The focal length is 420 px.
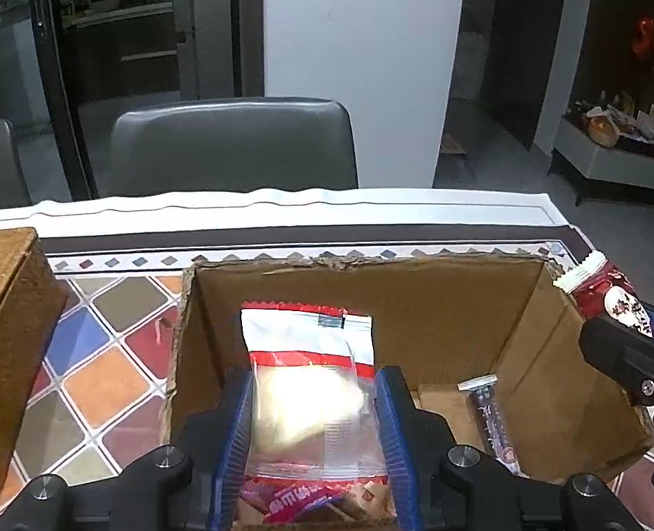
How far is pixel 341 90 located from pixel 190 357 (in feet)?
3.894

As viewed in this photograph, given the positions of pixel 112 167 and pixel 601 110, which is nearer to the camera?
pixel 112 167

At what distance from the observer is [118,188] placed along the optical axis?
1.866 ft

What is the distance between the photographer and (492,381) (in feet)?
1.048

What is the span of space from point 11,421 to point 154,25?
3.156 meters

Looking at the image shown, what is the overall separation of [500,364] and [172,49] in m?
3.204

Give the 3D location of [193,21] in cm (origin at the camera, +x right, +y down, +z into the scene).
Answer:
(-45.0, -83.9, 122.0)

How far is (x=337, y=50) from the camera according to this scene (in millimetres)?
1139

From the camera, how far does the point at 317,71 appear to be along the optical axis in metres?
1.179

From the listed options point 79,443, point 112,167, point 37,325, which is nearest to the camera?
point 79,443

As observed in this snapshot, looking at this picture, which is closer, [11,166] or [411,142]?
[11,166]

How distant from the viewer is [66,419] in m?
0.296

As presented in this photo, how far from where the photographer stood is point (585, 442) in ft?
0.677

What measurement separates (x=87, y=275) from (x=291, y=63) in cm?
96.1

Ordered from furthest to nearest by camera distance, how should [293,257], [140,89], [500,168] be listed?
[140,89] > [500,168] > [293,257]

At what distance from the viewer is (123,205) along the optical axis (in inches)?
21.46

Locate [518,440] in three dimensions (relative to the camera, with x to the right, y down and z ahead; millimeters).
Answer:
(149, 134, 283)

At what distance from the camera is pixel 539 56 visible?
227.3cm

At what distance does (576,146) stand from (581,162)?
0.098 metres

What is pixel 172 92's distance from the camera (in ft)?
9.308

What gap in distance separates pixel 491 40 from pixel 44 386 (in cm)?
358.1

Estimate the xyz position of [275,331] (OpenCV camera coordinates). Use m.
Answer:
(-0.016, 0.020, 0.128)

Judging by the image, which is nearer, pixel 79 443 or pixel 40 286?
pixel 79 443
